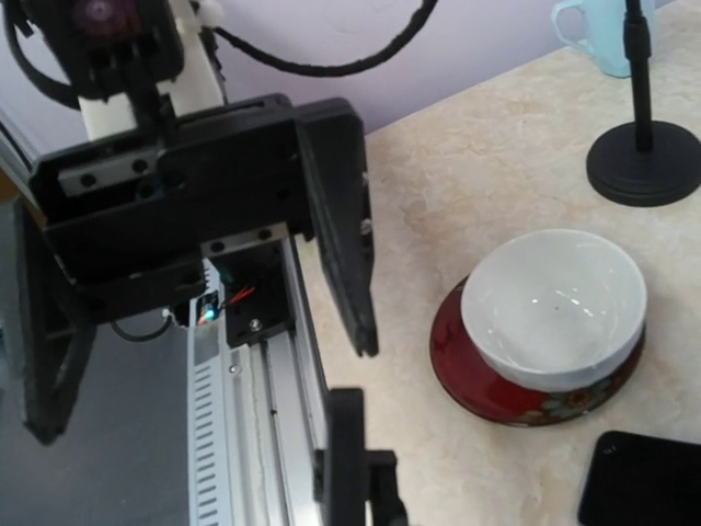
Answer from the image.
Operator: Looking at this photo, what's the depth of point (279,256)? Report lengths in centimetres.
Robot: 59.1 cm from the camera.
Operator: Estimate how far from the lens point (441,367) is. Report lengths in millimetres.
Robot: Maybe 403 mm.
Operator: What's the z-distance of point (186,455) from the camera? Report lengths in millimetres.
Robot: Looks like 461 mm.
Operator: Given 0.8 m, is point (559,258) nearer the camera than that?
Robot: yep
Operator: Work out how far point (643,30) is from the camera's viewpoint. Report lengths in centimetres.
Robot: It's 38.6 cm away.
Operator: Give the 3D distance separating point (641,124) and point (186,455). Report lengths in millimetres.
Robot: roughly 490 mm
